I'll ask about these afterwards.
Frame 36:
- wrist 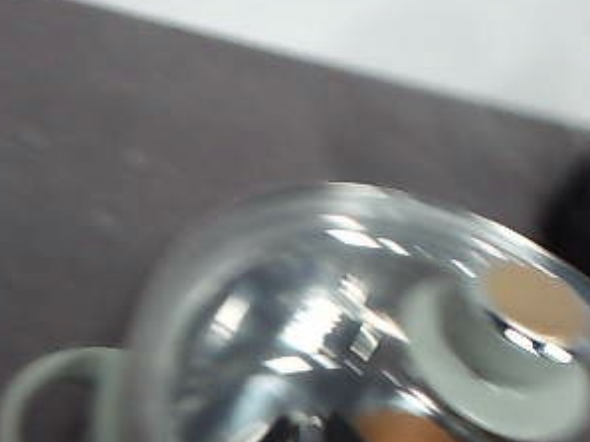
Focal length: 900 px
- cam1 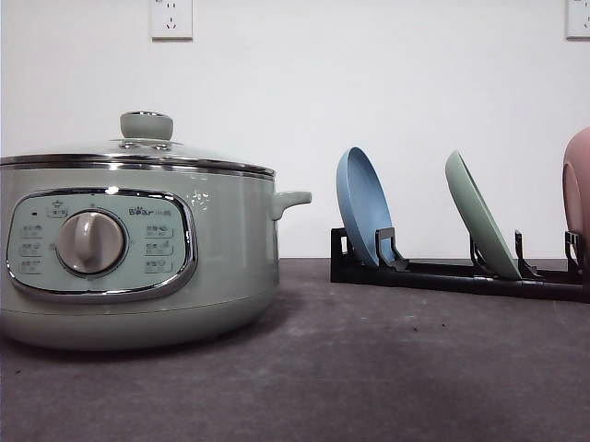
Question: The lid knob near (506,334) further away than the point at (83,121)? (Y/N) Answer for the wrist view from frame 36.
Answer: N.

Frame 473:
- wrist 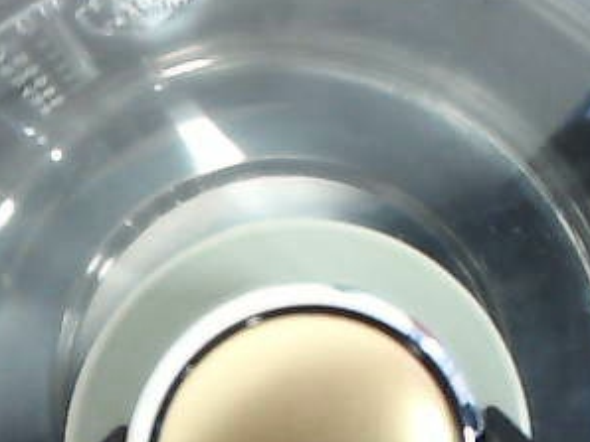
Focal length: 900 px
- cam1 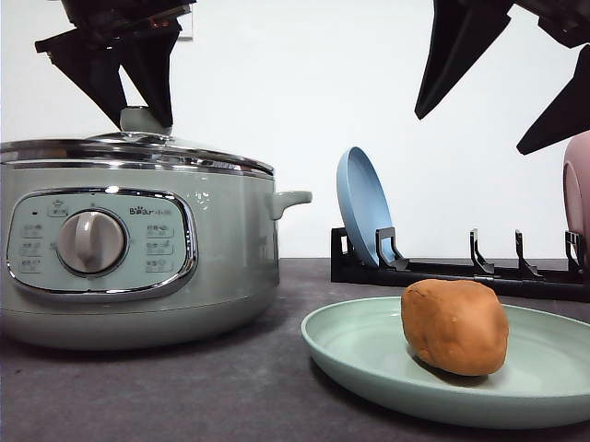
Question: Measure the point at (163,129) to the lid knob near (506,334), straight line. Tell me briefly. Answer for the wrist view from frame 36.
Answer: They're about 419 millimeters apart.

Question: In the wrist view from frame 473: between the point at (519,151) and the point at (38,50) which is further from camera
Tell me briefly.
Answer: The point at (519,151), by depth.

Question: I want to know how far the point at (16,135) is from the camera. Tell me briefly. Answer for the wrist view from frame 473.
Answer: Roughly 219 millimeters from the viewpoint.

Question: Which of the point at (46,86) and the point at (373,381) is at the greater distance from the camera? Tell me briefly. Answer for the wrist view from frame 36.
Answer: The point at (46,86), it's more distant.

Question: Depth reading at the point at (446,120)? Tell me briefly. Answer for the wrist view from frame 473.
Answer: Somewhere near 257 millimeters.

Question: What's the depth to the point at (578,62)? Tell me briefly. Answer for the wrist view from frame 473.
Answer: 211 millimeters from the camera.

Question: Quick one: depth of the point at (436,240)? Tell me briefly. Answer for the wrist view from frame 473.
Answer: Maybe 270 millimeters.

